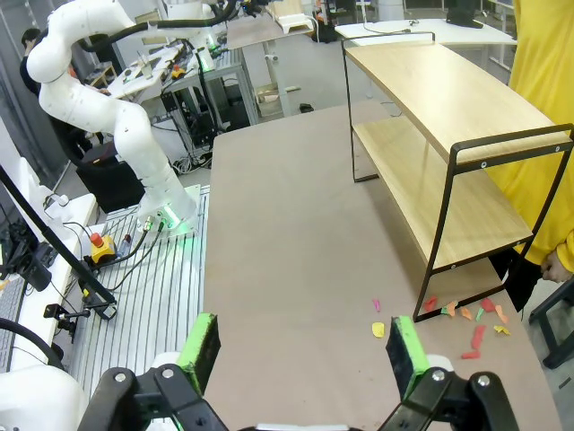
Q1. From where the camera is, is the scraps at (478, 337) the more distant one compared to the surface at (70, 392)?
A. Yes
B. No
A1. A.

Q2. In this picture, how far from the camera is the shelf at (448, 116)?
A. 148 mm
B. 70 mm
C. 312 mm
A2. C.

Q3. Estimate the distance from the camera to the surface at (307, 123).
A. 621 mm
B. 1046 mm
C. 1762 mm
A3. B.

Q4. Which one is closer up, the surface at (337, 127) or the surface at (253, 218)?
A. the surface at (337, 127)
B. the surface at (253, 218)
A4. B.

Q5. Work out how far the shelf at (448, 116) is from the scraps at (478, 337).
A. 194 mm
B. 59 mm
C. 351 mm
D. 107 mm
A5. C.

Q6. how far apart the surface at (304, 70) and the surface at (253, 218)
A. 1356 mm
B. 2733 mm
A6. B.

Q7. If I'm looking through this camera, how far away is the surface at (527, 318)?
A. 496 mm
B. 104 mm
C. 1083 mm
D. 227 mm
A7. C.

